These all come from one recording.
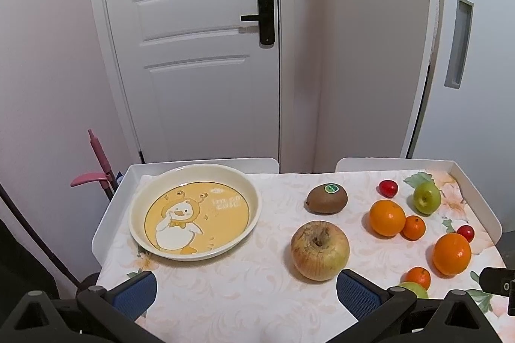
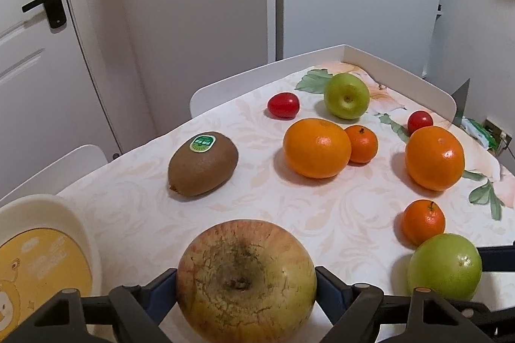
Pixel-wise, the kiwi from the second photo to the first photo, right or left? Right
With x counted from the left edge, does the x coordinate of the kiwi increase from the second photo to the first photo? Yes
